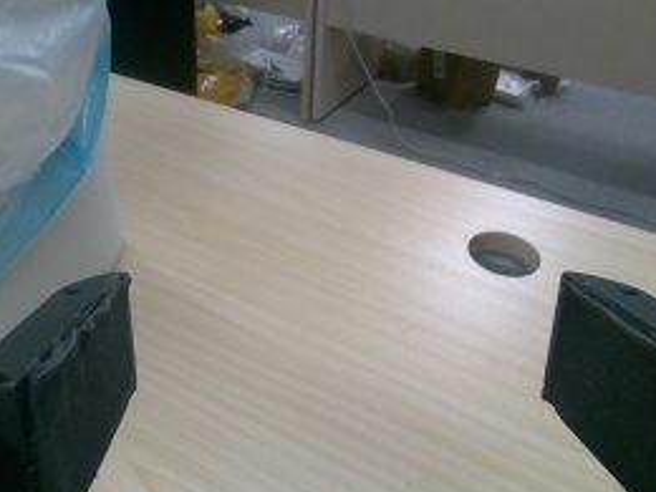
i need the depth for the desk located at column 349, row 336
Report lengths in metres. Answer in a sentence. From where the picture was taken, the desk located at column 349, row 336 is about 0.325m away.
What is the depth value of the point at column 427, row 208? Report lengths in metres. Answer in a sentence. The depth of the point at column 427, row 208 is 0.429m.
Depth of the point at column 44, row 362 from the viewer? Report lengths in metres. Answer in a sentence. The depth of the point at column 44, row 362 is 0.066m.
